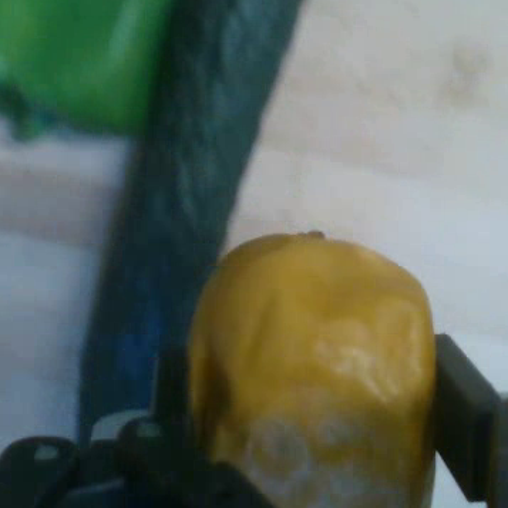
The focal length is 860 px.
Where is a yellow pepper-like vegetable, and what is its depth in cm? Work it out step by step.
Pixel: (313, 349)
Edges: (191, 378), (434, 378)
Apparent span = 434 - 191 = 243 px
Real span ≈ 4.5 cm
Depth = focal length × real span / apparent span = 860 × 4.5 / 243 = 15.9 cm
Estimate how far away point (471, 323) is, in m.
0.285
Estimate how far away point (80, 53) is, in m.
0.255
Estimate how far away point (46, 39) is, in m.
0.257
